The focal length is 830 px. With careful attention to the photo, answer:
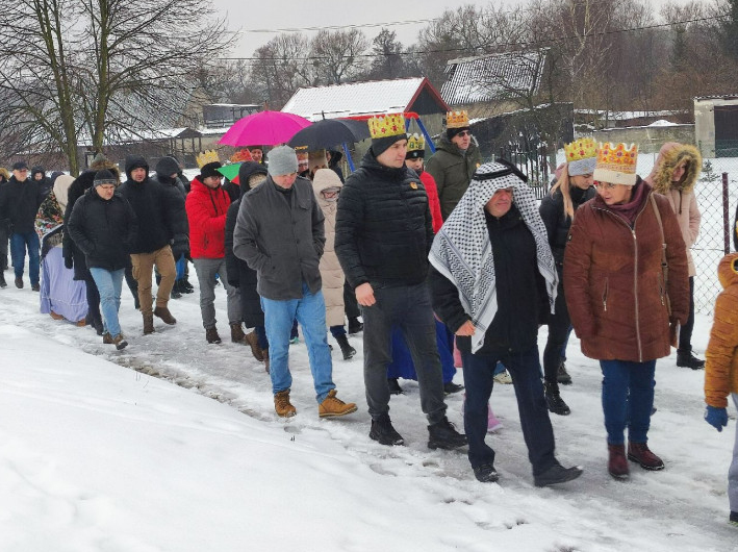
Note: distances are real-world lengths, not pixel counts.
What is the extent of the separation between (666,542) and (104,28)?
2283 centimetres

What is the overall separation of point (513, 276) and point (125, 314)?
288 inches

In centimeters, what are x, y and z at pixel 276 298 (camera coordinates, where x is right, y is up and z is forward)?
(-70, -17, 626)

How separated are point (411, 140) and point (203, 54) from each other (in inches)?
757

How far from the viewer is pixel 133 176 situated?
9355mm

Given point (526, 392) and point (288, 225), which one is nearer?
point (526, 392)

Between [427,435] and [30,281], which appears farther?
[30,281]

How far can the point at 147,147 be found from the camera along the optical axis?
2566 centimetres

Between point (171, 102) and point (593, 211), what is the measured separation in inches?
843

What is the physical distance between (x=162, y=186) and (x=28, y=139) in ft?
56.3

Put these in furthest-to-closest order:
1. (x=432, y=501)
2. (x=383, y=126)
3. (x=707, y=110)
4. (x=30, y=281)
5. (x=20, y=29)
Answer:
(x=707, y=110) > (x=20, y=29) > (x=30, y=281) > (x=383, y=126) > (x=432, y=501)

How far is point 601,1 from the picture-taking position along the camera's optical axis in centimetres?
4922

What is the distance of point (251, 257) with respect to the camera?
6.23m

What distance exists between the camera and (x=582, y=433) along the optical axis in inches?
228

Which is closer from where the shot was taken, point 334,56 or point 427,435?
point 427,435

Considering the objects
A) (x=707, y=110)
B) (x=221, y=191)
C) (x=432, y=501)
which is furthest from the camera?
(x=707, y=110)

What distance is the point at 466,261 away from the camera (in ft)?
15.8

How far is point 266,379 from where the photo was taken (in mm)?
7475

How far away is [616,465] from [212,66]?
70.5 feet

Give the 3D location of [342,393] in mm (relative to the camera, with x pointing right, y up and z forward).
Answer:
(-219, -971, 6901)

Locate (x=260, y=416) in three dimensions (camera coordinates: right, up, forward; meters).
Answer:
(-0.84, -1.09, 6.41)

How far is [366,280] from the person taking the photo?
18.0 feet

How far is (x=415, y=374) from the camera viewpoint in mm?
6495
